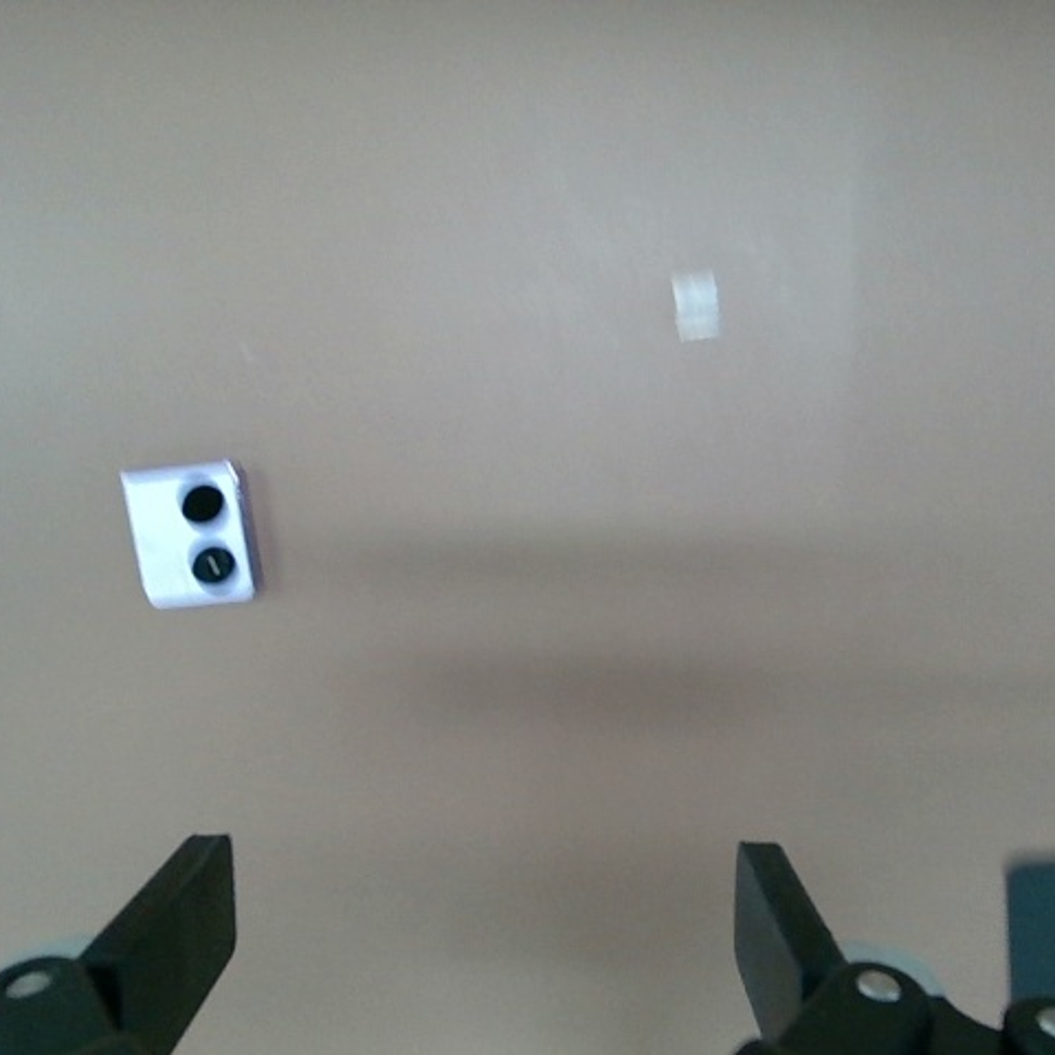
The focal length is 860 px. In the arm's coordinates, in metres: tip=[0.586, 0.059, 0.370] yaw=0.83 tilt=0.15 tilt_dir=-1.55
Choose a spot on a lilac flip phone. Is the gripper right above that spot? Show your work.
Lilac flip phone: at (194, 535)
Spot straight below the gripper: (588, 523)
Error right in the picture ≈ -0.251 m
Error up in the picture ≈ -0.004 m
Picture right, in the arm's axes = (cos(yaw), sin(yaw)) = (cos(0.83), sin(0.83)) = (0.675, 0.738)
Picture up, in the arm's axes = (-sin(yaw), cos(yaw)) = (-0.738, 0.675)
Move = error right * picture right + error up * picture up = -0.251 * (0.675, 0.738) + (-0.004) * (-0.738, 0.675) = (-0.166, -0.188) m
Goal = tip + move = (0.586, 0.059) + (-0.166, -0.188) = (0.420, -0.129) m
Distance to move = sqrt((-0.166)^2 + (-0.188)^2) = 0.251 m
Lined up (within 0.02 m)? 0.251 >= 0.02, so no
